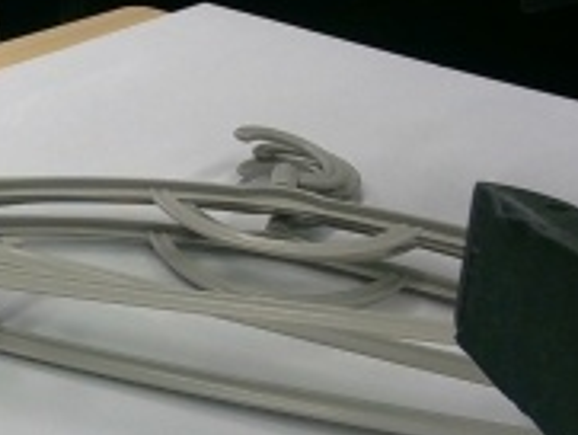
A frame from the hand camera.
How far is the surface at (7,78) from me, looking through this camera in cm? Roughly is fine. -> Roughly 49 centimeters.
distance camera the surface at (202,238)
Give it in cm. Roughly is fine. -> Maybe 34 centimeters.
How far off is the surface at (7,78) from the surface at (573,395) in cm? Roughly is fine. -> Just about 49 centimeters.
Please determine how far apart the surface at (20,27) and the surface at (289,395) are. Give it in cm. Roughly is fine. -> Around 139 centimeters, point to point.
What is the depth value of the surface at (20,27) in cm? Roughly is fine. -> The camera is 143 centimeters from the surface at (20,27).
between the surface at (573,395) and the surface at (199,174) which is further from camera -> It's the surface at (199,174).
